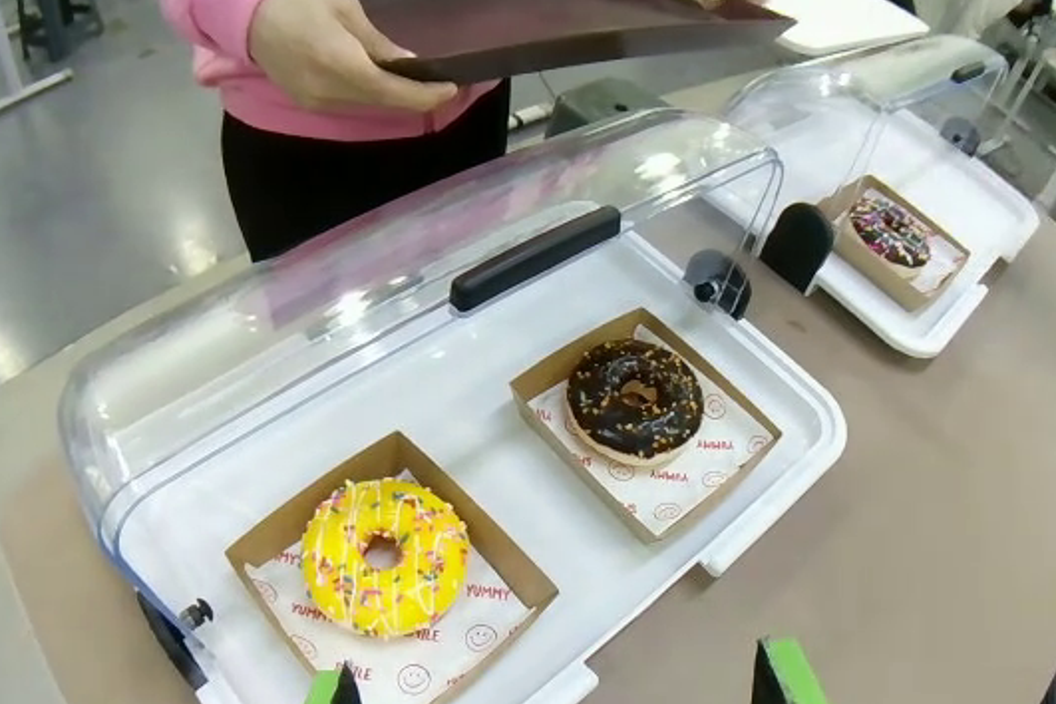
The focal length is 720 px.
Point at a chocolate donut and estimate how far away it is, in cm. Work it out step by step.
Pixel: (633, 398)
Edges: (569, 402), (701, 402)
Size in the image = 701 - 569 = 132 px
Real size ≈ 9.0 cm
Distance = focal length * real size / size in the image = 720 * 9.0 / 132 = 49.1 cm
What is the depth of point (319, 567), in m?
0.38
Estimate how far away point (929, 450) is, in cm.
53.0
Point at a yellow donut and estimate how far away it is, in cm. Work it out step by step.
Pixel: (386, 603)
Edges: (303, 558), (466, 558)
Size in the image = 466 - 303 = 163 px
Real size ≈ 9.2 cm
Distance = focal length * real size / size in the image = 720 * 9.2 / 163 = 40.6 cm
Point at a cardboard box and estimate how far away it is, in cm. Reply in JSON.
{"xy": [553, 368], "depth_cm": 48.6}
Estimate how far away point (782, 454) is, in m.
0.48
